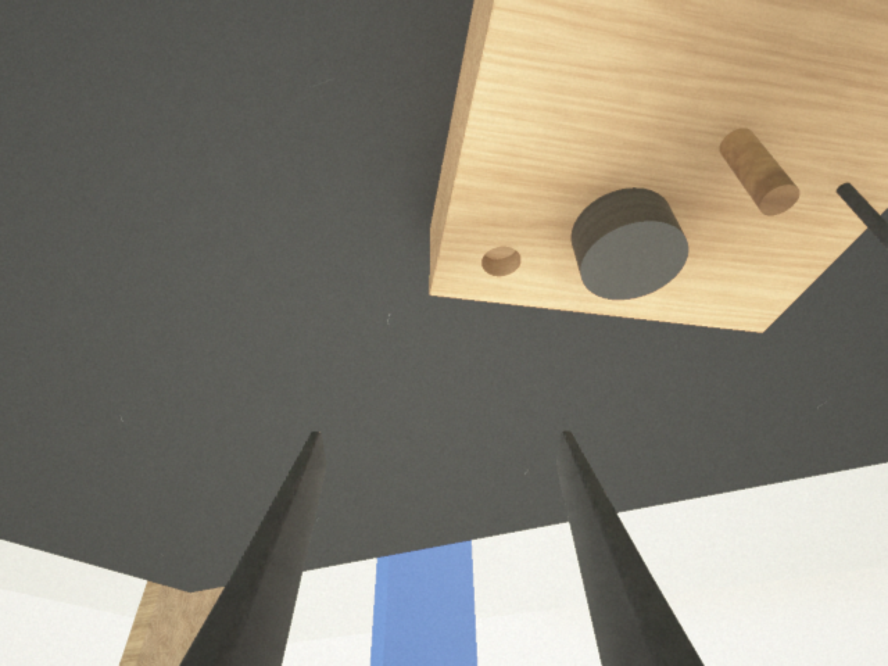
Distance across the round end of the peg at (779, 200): 1.0 cm
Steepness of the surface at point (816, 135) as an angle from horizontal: 0°
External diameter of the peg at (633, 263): 3.6 cm
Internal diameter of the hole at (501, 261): 1.6 cm
